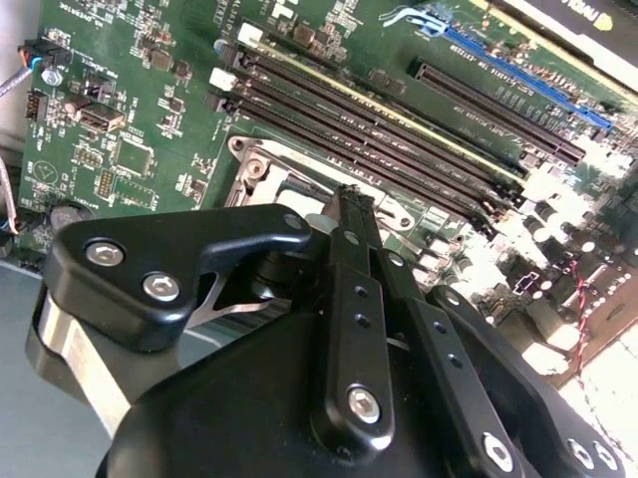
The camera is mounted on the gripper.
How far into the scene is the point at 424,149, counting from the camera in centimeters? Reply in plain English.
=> Approximately 18.5 cm.
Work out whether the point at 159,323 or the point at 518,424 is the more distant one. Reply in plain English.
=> The point at 518,424 is farther.
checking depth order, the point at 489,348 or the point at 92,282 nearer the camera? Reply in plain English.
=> That would be the point at 92,282.
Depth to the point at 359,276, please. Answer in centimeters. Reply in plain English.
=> About 9.8 cm from the camera.
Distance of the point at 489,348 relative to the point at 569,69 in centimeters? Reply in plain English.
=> Close to 8.3 cm.
